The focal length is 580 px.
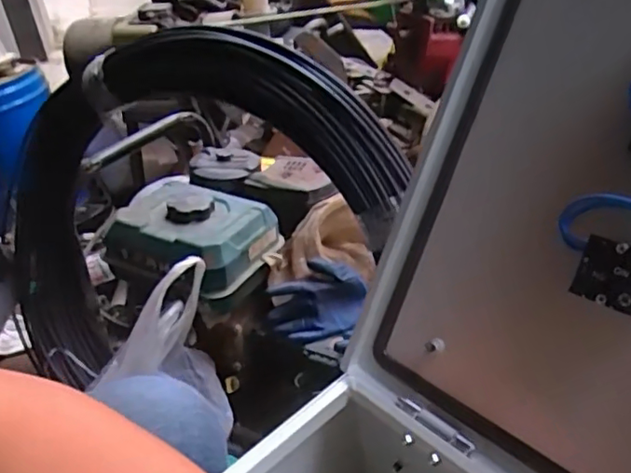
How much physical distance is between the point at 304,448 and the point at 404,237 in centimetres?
18.5

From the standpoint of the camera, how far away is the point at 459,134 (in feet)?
1.232

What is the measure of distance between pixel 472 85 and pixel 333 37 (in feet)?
4.906

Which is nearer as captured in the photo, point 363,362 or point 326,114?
point 363,362

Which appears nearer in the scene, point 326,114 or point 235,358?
point 326,114

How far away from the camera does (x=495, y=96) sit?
0.370 m

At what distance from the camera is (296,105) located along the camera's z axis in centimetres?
61.8

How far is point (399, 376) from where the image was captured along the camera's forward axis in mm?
384

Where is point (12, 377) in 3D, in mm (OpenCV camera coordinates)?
(-144, 67, 278)

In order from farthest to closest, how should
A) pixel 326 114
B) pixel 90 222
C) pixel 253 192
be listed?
pixel 90 222 > pixel 253 192 > pixel 326 114

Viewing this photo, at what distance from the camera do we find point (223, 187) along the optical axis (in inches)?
40.75

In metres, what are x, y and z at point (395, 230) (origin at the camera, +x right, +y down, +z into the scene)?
(0.053, -0.004, 0.386)

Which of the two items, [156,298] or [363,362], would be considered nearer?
[363,362]

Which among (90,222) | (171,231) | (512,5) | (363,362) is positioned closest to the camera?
(512,5)

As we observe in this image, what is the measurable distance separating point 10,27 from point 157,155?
4.947ft

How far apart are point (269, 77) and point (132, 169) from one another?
3.113ft

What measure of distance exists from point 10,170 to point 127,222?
1.972 ft

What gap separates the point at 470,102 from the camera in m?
0.372

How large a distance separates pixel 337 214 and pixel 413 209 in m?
0.577

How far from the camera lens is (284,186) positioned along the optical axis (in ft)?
3.263

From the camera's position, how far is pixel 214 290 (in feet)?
2.804

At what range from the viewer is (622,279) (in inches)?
10.55

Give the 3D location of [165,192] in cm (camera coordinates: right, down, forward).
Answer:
(-25.0, -7.4, 97.5)
